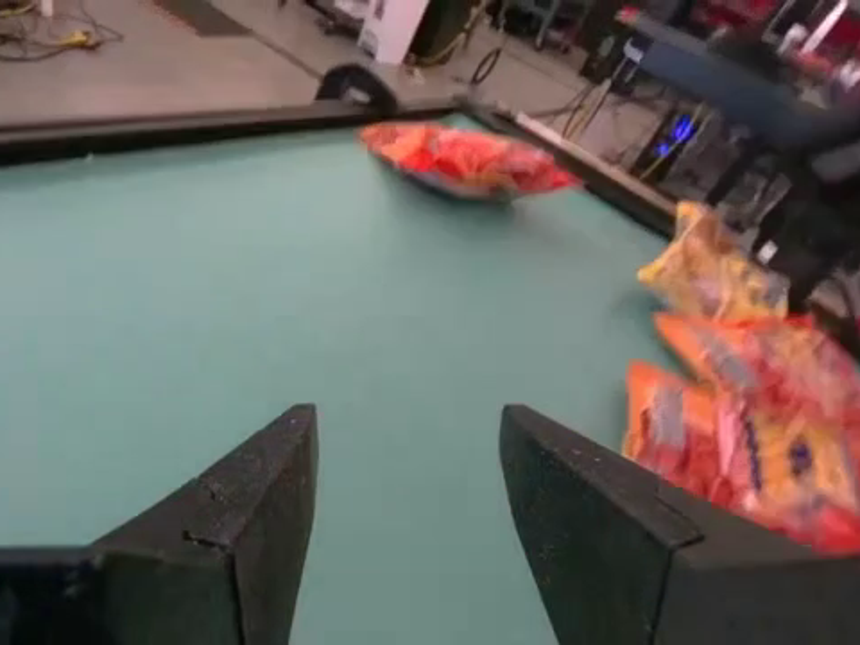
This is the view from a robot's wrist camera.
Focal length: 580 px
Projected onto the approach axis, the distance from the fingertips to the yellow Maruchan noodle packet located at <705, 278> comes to 335 mm.
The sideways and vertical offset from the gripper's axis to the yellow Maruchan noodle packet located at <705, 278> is 256 mm to the right and 60 mm down.
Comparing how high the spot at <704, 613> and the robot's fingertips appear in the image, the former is lower.
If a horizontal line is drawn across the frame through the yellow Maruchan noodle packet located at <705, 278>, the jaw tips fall below it.
